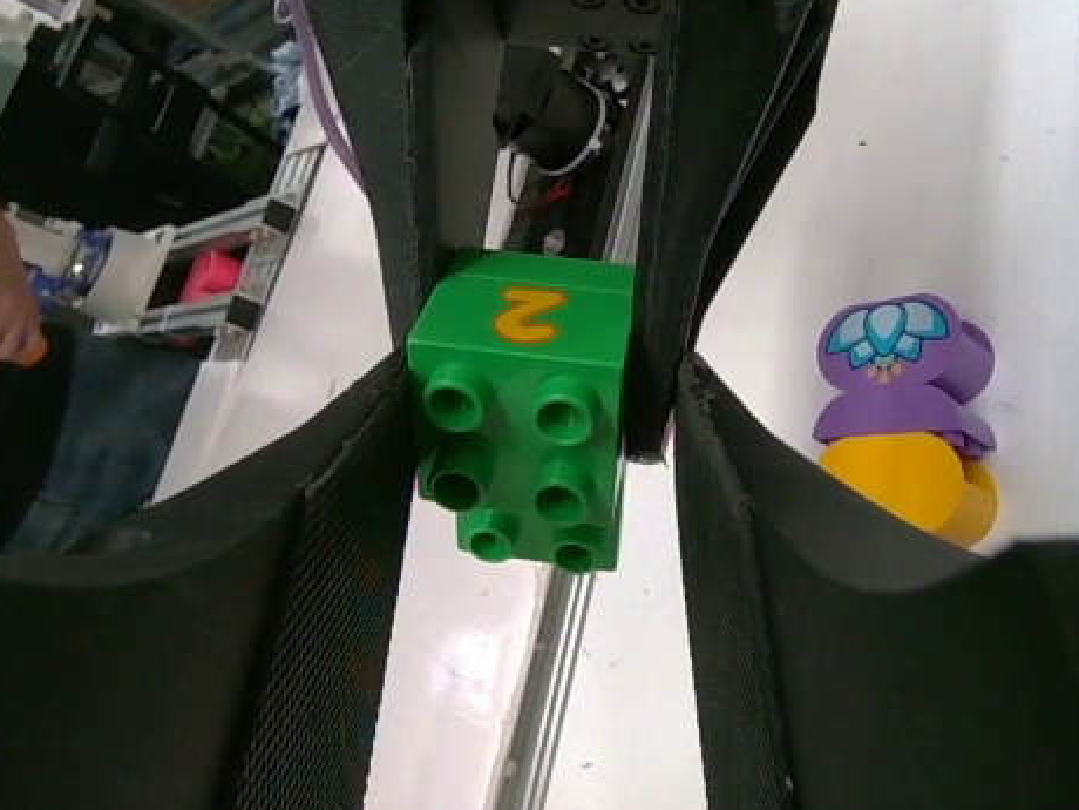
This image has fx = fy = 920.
<question>The length of the green brick at [521, 456] is what in centimetres?</question>
<answer>4.9 cm, roughly.</answer>
<question>The green brick at [521, 456] less wide than 7 cm? Answer yes or no.</question>
<answer>yes</answer>
